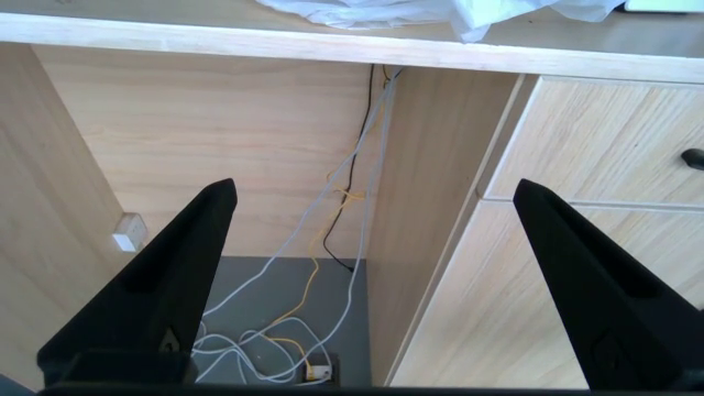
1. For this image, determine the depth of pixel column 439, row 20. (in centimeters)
26.5 centimeters
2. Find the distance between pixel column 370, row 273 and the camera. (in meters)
1.095 meters
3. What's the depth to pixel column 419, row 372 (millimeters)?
705 millimeters
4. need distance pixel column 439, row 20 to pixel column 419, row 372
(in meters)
0.635 meters
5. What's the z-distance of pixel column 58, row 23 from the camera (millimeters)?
223 millimeters
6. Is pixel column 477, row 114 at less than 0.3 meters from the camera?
no
